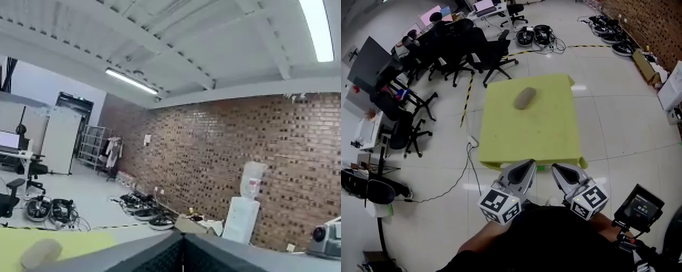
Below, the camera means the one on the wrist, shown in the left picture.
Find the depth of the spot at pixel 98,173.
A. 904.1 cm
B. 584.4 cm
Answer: B
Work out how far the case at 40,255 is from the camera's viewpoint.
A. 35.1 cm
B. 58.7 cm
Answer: A
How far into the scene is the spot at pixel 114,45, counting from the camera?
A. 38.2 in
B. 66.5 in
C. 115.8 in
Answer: C
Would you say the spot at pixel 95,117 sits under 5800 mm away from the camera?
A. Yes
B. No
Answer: B
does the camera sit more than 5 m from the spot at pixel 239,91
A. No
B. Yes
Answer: A
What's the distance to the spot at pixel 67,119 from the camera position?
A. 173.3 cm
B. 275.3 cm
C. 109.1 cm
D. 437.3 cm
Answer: D
